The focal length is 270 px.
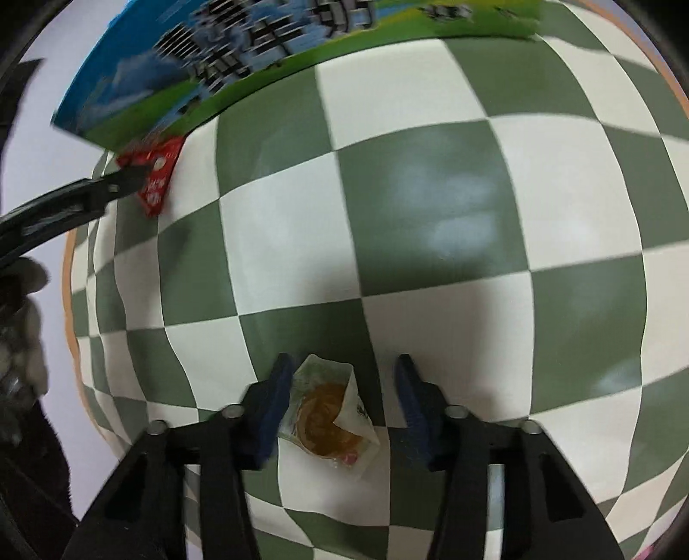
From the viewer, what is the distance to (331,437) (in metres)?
0.11

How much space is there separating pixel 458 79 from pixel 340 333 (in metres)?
0.14

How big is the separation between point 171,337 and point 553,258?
0.24m

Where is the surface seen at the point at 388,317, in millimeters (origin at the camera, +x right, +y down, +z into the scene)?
(21, 11, 120)

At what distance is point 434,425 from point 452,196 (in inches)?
3.52

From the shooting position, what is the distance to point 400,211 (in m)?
0.11

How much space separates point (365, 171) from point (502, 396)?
0.405ft

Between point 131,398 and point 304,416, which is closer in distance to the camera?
point 304,416

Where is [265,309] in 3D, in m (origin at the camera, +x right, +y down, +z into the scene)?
(-0.043, 0.009, 0.143)

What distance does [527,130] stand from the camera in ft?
0.28

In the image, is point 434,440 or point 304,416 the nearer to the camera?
point 434,440

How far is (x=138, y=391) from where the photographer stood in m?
0.19

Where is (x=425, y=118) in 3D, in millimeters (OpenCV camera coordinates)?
(39, -82, 102)

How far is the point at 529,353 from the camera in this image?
0.317ft

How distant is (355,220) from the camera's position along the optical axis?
0.12 m

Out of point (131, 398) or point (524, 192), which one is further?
point (131, 398)

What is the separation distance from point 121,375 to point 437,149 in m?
0.32

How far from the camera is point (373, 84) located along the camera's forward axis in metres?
0.11

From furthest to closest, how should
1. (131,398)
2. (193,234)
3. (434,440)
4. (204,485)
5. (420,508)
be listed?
(131,398)
(193,234)
(420,508)
(434,440)
(204,485)

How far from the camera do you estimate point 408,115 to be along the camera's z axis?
10.5 centimetres

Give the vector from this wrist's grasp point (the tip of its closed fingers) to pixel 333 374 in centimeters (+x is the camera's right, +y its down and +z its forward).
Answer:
(-0.6, 0.4, -0.3)

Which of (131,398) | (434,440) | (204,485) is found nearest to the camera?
(204,485)

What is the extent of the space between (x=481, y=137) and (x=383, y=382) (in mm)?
125

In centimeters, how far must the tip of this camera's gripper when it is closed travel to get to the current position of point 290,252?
6.3

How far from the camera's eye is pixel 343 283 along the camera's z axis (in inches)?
4.93

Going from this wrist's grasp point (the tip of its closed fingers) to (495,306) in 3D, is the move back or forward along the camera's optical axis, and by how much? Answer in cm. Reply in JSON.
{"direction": "back", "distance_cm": 2.7}

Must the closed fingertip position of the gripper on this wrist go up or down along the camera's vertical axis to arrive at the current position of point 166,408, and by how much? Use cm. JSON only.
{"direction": "down", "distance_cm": 6.6}
